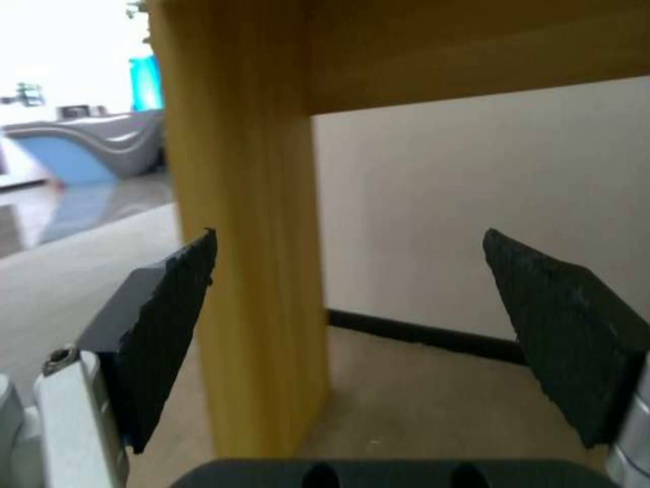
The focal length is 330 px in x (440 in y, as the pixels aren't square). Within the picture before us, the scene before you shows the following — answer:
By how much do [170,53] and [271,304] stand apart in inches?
15.15

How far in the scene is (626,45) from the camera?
42.5cm

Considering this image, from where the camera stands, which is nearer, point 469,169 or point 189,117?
point 189,117

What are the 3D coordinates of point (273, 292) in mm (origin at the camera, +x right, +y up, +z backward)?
(-107, -78, -679)

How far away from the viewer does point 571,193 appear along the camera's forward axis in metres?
0.788

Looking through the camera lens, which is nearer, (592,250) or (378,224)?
(592,250)

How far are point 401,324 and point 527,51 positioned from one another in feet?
2.432

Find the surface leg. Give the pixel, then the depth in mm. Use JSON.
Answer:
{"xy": [244, 224], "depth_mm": 590}

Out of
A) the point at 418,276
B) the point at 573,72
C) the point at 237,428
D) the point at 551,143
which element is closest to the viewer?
the point at 573,72

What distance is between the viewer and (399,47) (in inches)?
22.70

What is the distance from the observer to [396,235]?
103.4 centimetres

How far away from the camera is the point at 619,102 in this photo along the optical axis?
27.98 inches

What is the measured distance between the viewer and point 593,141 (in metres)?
0.747

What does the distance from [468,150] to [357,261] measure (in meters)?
0.438

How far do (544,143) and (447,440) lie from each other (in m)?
0.592

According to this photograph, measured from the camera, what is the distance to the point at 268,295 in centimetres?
66.4

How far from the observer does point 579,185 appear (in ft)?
2.551

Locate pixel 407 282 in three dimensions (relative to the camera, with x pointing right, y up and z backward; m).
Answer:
(0.265, -0.097, -1.050)
